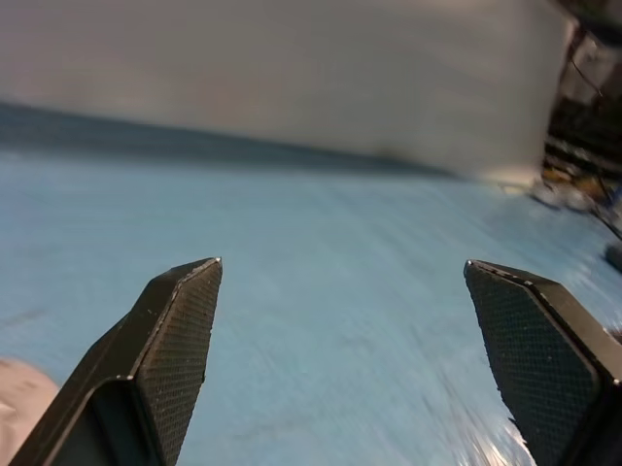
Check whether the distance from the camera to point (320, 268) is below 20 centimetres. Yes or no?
No.
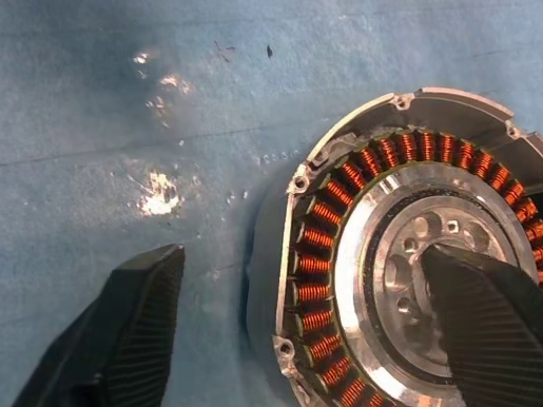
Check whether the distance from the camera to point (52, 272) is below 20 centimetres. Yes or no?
Yes.
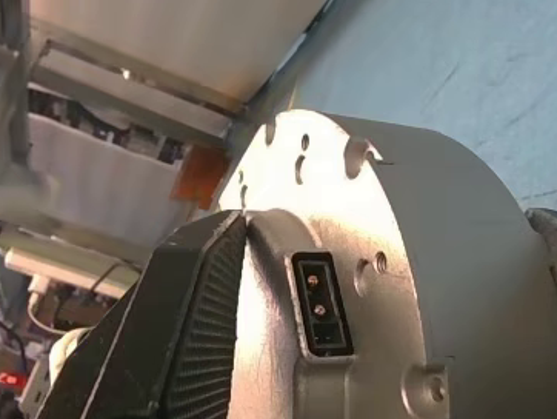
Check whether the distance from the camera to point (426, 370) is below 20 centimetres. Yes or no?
Yes.
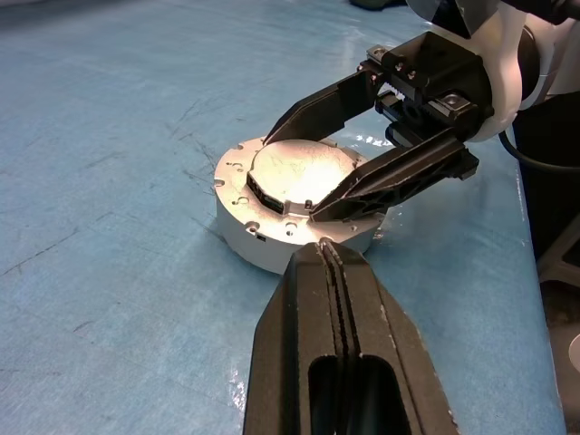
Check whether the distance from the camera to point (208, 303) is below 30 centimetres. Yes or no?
Yes.
